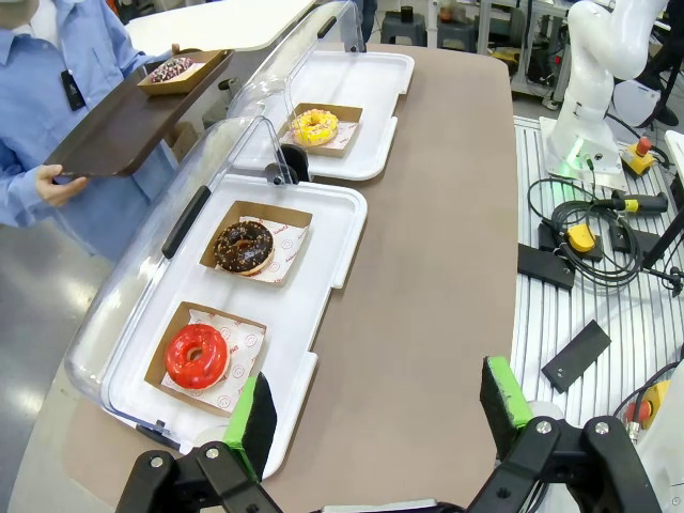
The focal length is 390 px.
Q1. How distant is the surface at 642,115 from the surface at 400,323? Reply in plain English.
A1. Straight-line distance, the surface at 400,323 to the surface at 642,115: 219.6 cm.

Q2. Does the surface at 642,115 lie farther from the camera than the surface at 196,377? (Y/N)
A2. Y

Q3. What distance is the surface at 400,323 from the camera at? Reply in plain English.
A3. Looking through the camera, the surface at 400,323 is about 51.4 cm away.

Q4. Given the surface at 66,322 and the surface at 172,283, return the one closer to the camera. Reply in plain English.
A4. Between the surface at 66,322 and the surface at 172,283, the one more in the foreground is the surface at 172,283.

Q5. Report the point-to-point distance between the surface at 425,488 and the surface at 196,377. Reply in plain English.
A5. The Euclidean distance from the surface at 425,488 to the surface at 196,377 measures 31.4 cm.

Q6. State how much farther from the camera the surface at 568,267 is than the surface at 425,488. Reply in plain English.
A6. The camera's distance to the surface at 568,267 is greater than its distance to the surface at 425,488 by 28.1 cm.

